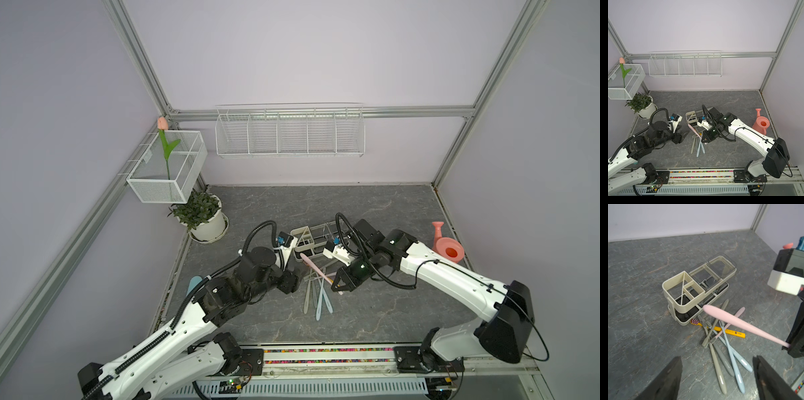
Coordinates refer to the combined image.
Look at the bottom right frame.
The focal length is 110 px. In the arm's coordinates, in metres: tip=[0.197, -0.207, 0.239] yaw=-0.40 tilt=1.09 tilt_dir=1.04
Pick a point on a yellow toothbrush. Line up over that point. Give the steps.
Yellow toothbrush: at (727, 330)
Going straight down, the gripper lands at: (694, 375)
Offset right in the image ≈ 0.090 m
Offset up in the image ≈ 0.112 m
Image right, in the arm's axes = (cos(yaw), sin(yaw)) = (cos(-0.40), sin(-0.40)) = (0.921, -0.389)
Image up, in the arm's axes = (-sin(yaw), cos(yaw)) = (0.389, 0.921)
Move = offset right × image right + offset up × image up = 0.090 × (0.921, -0.389) + 0.112 × (0.389, 0.921) = (0.126, 0.068) m
Target = tip + move = (0.197, -0.207) + (0.126, 0.068) = (0.323, -0.139) m
Distance to move = √(0.126² + 0.068²) = 0.143 m
Lined up already (within 0.02 m)? 0.143 ≥ 0.02, so no
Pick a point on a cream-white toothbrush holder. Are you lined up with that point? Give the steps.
Cream-white toothbrush holder: at (666, 288)
Going straight down, the gripper lands at: (694, 375)
Offset right in the image ≈ -0.094 m
Offset up in the image ≈ 0.164 m
Image right, in the arm's axes = (cos(yaw), sin(yaw)) = (cos(-0.40), sin(-0.40)) = (0.921, -0.389)
Image up, in the arm's axes = (-sin(yaw), cos(yaw)) = (0.389, 0.921)
Move = offset right × image right + offset up × image up = -0.094 × (0.921, -0.389) + 0.164 × (0.389, 0.921) = (-0.023, 0.188) m
Target = tip + move = (0.197, -0.207) + (-0.023, 0.188) = (0.174, -0.019) m
Distance to move = √((-0.023)² + 0.188²) = 0.189 m
Lined up (within 0.02 m)? 0.189 ≥ 0.02, so no
